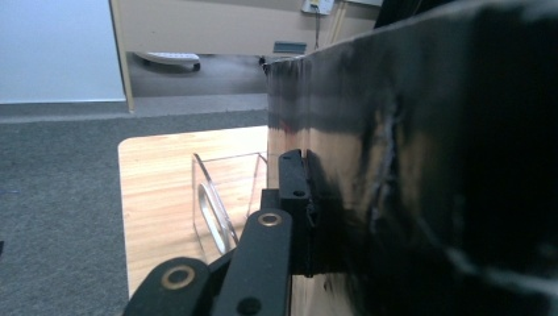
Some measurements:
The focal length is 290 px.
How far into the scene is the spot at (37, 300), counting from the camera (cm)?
It's 80.0 centimeters away.
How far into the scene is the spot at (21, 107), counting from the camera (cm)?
It's 131.0 centimeters away.
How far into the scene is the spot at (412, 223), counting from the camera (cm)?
It's 4.8 centimeters away.
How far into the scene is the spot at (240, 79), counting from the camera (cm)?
It's 205.0 centimeters away.
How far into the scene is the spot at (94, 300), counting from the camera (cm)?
It's 82.8 centimeters away.
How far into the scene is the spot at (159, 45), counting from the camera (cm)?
It's 141.2 centimeters away.
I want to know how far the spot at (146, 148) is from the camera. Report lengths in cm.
Estimated at 49.1 centimeters.
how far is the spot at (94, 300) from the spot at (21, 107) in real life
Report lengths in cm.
I'd say 104.0 centimeters.
